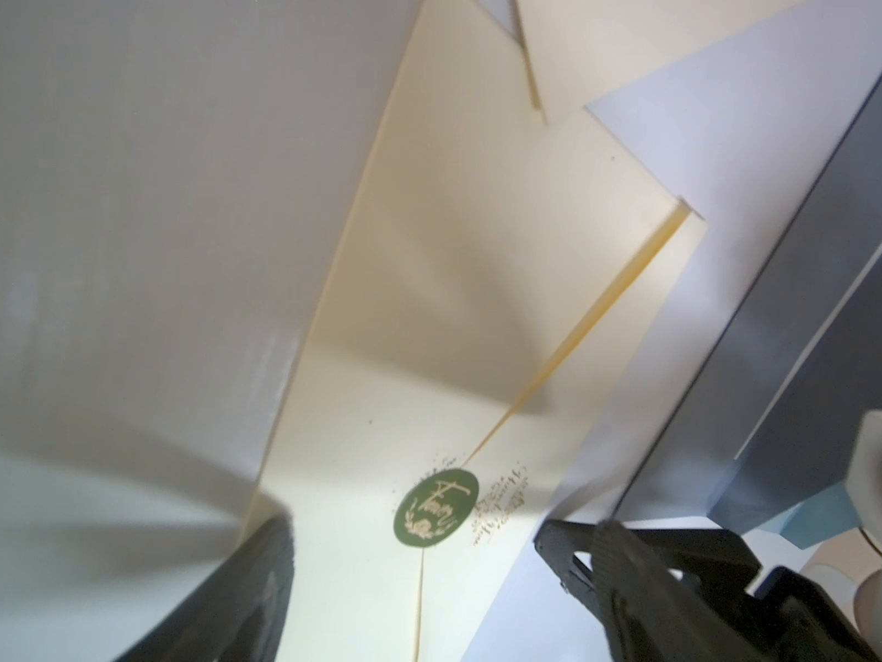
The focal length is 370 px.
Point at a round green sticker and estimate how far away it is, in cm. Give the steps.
Location: (435, 508)
Opposite edges: (398, 539), (475, 476)
Size in pixels = sqrt((475 - 398)^2 + (539 - 476)^2) = 99 px
Real size ≈ 3.1 cm
Depth = focal length * real size / size in pixels = 370 * 3.1 / 99 = 11.6 cm
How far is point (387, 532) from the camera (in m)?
0.115
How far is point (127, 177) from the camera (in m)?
0.058
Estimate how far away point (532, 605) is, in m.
0.182
